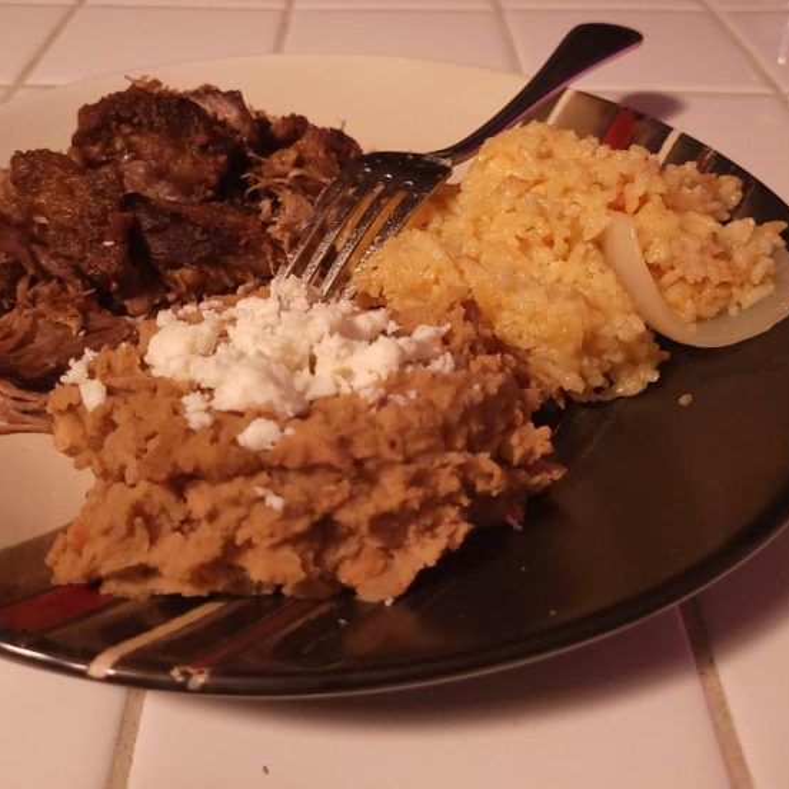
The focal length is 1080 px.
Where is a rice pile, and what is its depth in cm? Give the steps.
Location: (565, 265)
Opposite edges: (376, 256), (771, 260)
Apparent size = √((771 − 376)² + (260 − 256)²) = 395 px
Physical size ≈ 10.1 cm
Depth = focal length × physical size ÷ apparent size = 1080 × 10.1 ÷ 395 = 27.6 cm
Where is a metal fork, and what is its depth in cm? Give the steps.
Location: (418, 175)
Opposite edges: (278, 275), (629, 29)
Apparent size = √((629 − 278)² + (275 − 29)²) = 429 px
Physical size ≈ 11.9 cm
Depth = focal length × physical size ÷ apparent size = 1080 × 11.9 ÷ 429 = 30.0 cm
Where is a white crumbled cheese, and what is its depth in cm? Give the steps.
Location: (288, 349)
Opposite edges: (145, 355), (450, 355)
Apparent size = 450 − 145 = 305 px
Physical size ≈ 6.5 cm
Depth = focal length × physical size ÷ apparent size = 1080 × 6.5 ÷ 305 = 23.0 cm
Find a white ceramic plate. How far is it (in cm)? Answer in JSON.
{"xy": [7, 493], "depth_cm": 23.1}
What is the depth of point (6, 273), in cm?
29.1
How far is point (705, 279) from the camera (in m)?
0.27
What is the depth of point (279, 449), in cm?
20.6
